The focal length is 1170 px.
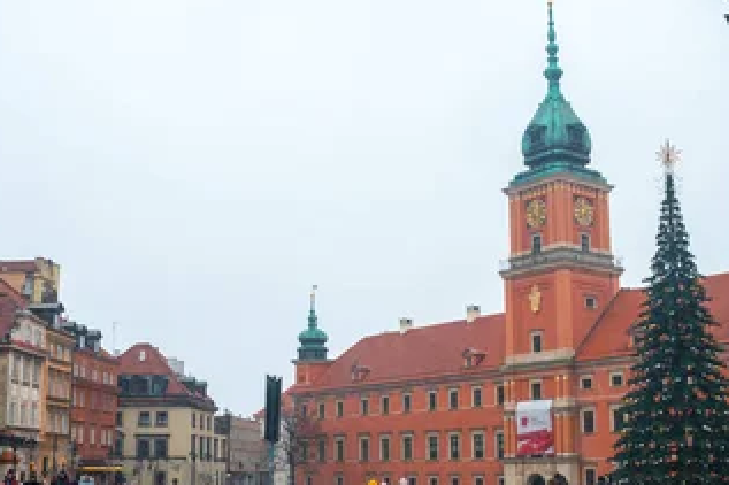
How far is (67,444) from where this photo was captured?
262 feet

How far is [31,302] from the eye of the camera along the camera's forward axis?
3008 inches

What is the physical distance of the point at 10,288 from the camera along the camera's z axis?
7495 centimetres

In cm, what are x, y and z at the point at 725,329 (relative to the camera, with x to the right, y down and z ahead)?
(2223, 537, 7251)

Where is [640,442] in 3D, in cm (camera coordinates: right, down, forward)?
(1171, 849, 5006)

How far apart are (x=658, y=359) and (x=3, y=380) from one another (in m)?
37.9

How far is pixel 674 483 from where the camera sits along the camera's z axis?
47215mm

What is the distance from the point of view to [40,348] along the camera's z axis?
2890 inches

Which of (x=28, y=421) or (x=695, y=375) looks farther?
(x=28, y=421)

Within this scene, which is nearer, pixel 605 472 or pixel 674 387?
pixel 674 387

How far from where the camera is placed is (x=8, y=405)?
6796 cm

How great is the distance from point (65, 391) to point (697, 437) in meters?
46.9

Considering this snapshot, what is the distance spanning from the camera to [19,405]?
70.0 metres

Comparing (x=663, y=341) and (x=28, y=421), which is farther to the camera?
(x=28, y=421)

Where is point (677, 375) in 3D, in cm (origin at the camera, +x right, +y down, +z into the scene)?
(1302, 555, 4904)

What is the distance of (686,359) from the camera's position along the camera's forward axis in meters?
49.2

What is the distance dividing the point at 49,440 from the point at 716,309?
44.0m

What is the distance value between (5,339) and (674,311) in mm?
38596

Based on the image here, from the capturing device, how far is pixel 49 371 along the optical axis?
76.5 metres

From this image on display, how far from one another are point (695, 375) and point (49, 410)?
44.6m

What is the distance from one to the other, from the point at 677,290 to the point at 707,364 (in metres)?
3.36
